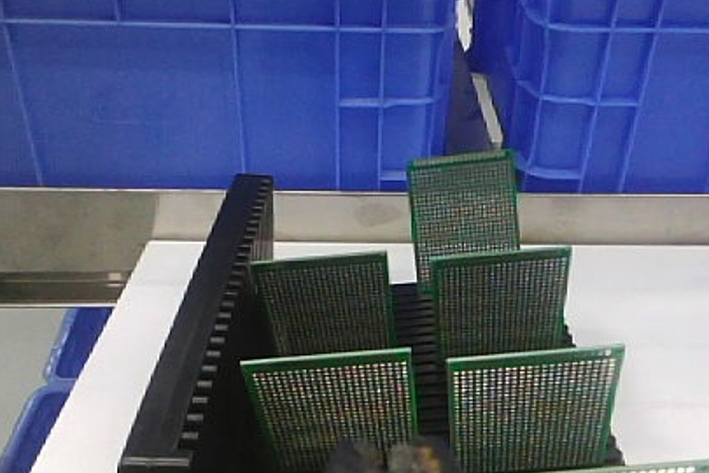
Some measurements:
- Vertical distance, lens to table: 0.25 metres.
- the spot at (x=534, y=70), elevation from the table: 0.12 metres.
